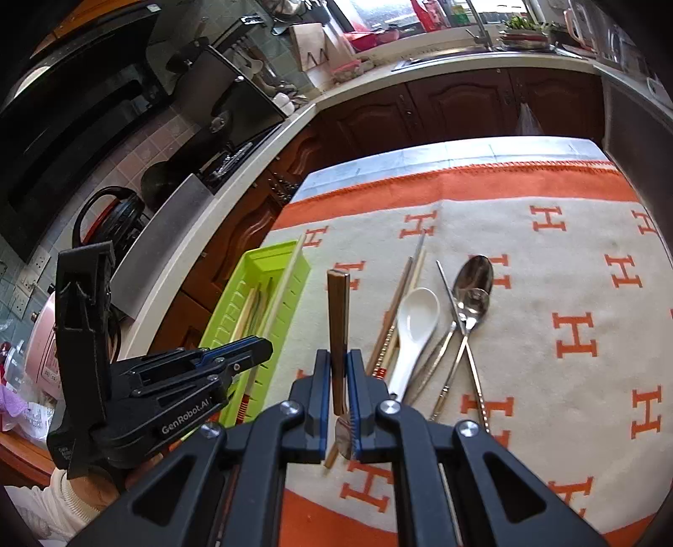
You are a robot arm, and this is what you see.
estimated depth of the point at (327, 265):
35 cm
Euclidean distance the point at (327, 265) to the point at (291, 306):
7 cm
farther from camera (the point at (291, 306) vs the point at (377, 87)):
the point at (377, 87)
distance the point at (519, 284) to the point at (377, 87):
82 cm
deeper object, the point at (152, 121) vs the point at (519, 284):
the point at (152, 121)
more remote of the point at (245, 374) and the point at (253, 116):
the point at (253, 116)
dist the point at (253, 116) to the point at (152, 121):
48 cm
